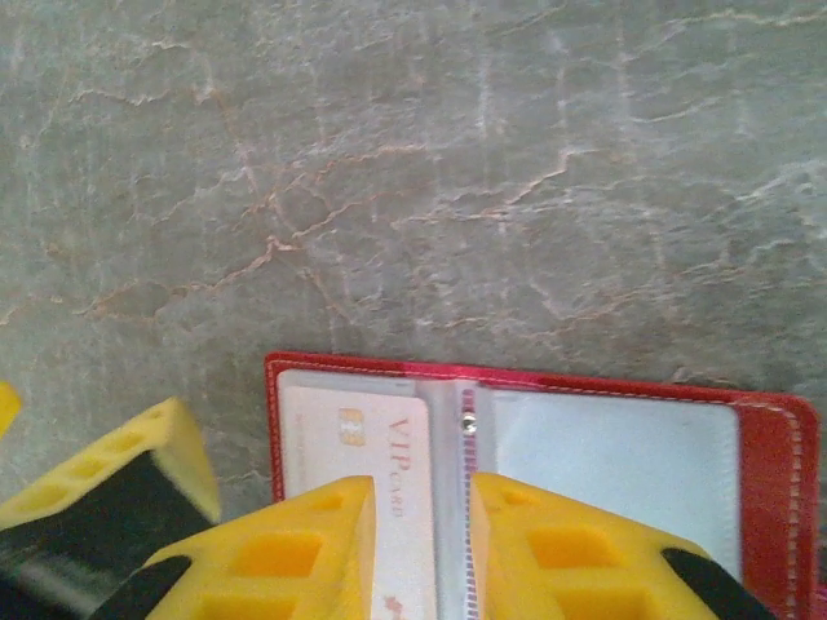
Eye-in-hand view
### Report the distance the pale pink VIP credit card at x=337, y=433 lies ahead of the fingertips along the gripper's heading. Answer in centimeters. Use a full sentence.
Depth-wise, along the approach, the pale pink VIP credit card at x=337, y=433 lies in front of the fingers by 6.0cm.

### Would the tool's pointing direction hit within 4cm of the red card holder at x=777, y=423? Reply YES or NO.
NO

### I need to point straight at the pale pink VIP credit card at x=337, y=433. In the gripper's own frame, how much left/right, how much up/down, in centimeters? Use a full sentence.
Aligning the claw with the pale pink VIP credit card at x=337, y=433 in gripper coordinates takes 2.7cm left and 3.6cm down.

